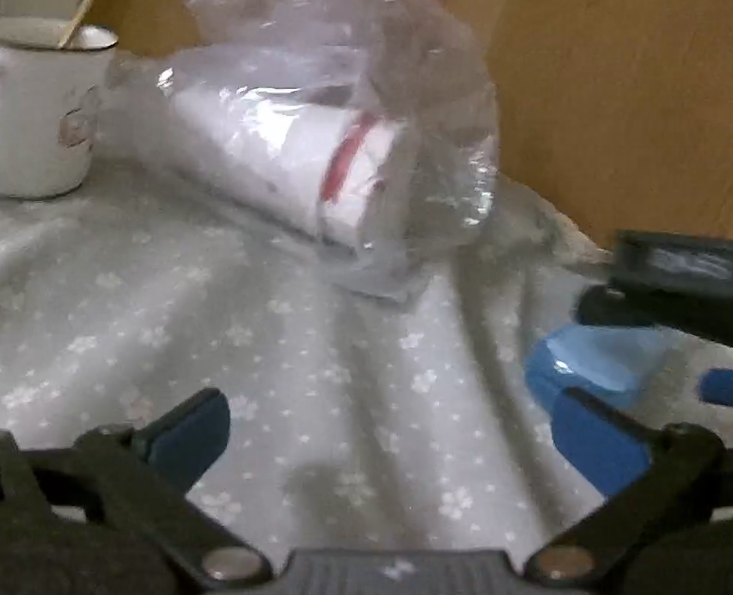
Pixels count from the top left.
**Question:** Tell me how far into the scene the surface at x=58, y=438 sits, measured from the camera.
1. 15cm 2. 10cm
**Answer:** 1. 15cm

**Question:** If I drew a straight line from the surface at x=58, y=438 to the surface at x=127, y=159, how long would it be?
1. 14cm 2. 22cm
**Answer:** 2. 22cm

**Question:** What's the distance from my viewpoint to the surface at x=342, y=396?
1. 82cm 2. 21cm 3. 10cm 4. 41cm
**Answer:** 2. 21cm

